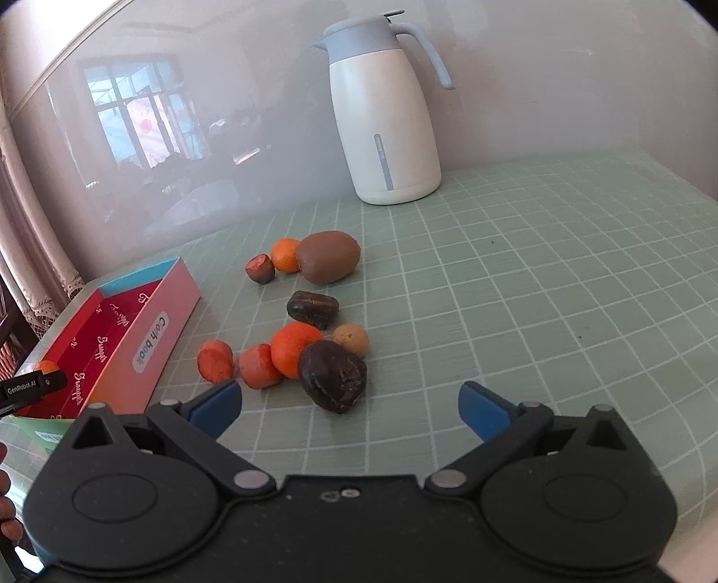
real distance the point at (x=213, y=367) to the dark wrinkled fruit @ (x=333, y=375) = 11.7 cm.
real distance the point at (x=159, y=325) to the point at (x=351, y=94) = 35.5 cm.
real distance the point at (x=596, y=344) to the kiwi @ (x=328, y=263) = 23.3 cm.
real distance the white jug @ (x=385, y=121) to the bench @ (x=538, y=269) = 25.9 cm.
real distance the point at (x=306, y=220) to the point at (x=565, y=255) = 35.3 cm.
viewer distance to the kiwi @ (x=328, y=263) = 30.5 cm.
